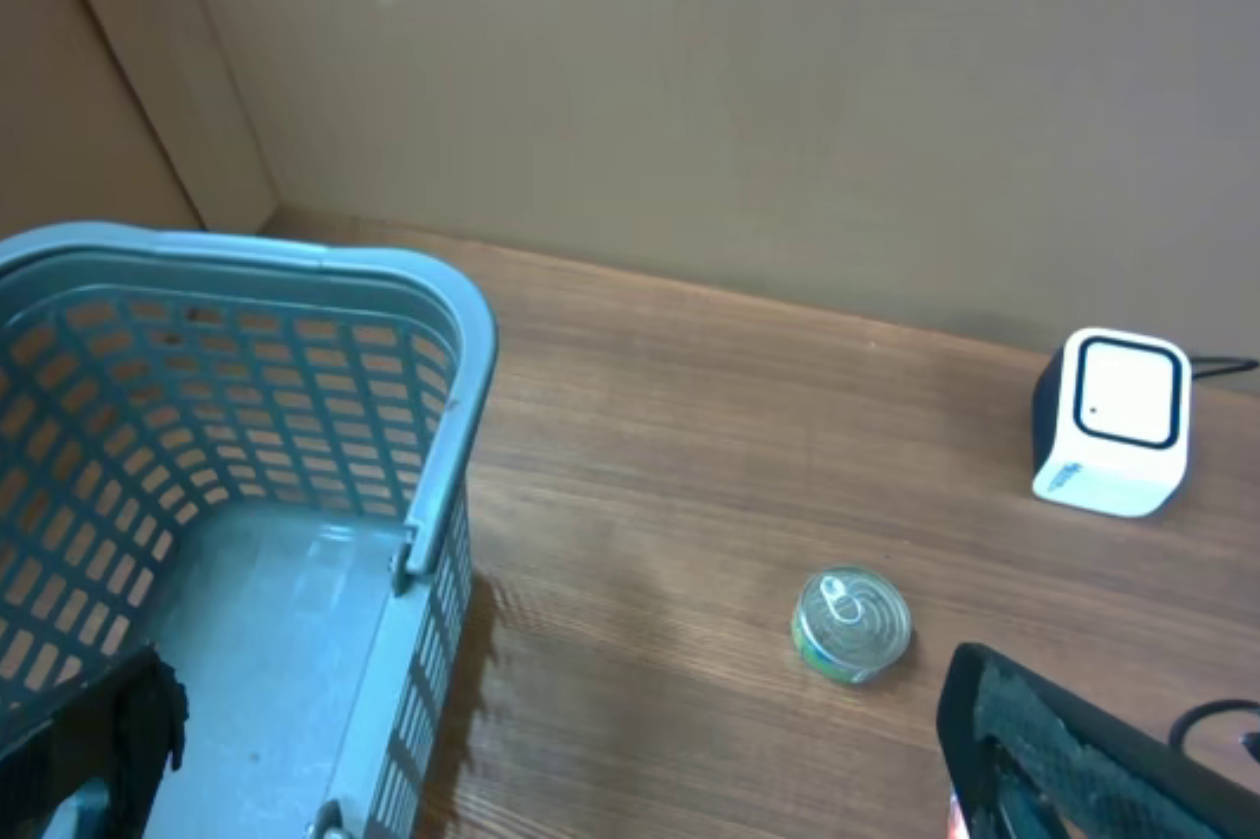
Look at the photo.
Tell me if the can at <849, 627> would slide into a 0.042 m opening without touching the sides. Yes or no? Answer: no
